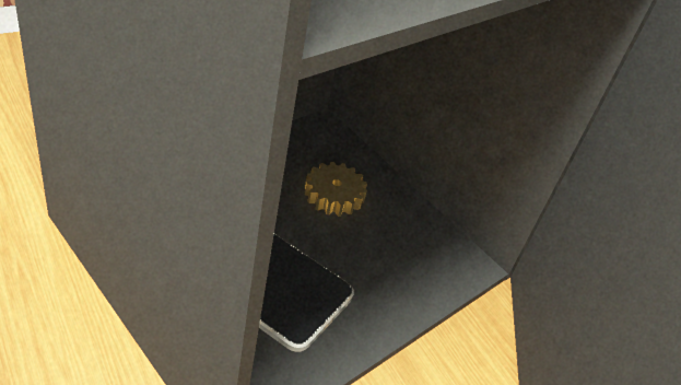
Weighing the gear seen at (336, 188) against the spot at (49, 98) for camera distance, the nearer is the spot at (49, 98).
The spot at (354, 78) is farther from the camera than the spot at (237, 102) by thirty-nine centimetres.
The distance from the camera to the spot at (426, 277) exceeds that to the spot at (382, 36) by thirty-one centimetres.
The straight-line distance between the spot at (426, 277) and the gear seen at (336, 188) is eleven centimetres.
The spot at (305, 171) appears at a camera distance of sixty-four centimetres.
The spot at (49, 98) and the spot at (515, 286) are thirty-seven centimetres apart.
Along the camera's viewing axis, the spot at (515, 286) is fifty-seven centimetres out.
